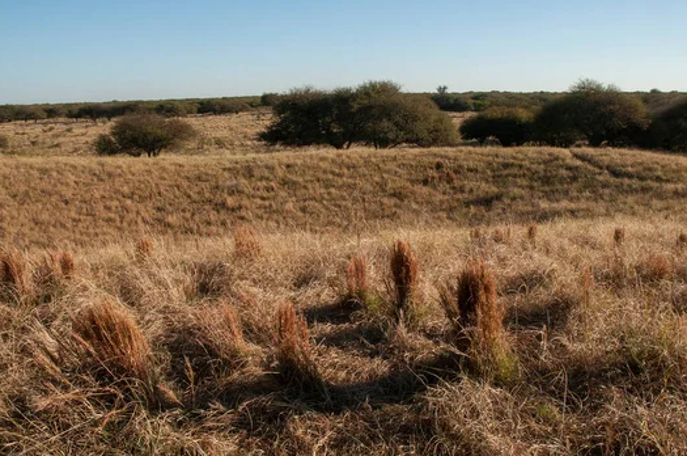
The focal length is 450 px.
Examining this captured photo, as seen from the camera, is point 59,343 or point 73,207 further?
point 73,207

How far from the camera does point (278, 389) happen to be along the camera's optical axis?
2.86 m

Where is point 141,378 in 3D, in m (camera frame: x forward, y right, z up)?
(2.80, -1.24, -0.92)

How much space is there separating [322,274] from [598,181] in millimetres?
22943

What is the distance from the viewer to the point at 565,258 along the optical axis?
18.4 ft

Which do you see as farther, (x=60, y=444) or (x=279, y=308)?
(x=279, y=308)

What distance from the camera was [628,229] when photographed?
8.42 m

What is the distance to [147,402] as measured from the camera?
2.68m

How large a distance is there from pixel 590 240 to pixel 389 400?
586 centimetres

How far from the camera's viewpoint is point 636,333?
119 inches

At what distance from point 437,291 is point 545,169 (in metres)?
23.2

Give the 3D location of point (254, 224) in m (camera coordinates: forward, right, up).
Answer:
(20.00, -3.96, 0.16)

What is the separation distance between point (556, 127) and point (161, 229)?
33.1 metres

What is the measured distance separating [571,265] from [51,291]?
5.48m

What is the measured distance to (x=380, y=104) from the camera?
128ft

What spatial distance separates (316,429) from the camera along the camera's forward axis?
99.7 inches

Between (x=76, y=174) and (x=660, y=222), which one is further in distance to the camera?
(x=76, y=174)

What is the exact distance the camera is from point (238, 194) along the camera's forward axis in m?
22.7

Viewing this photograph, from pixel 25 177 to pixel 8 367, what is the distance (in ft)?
78.8

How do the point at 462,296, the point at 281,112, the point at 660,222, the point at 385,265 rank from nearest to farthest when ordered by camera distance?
the point at 462,296 → the point at 385,265 → the point at 660,222 → the point at 281,112

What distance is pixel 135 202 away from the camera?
21.6 meters

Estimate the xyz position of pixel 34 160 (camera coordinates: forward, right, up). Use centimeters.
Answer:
(2442, -1676, 367)

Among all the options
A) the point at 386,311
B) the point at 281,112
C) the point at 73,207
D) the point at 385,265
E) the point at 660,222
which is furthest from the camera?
the point at 281,112
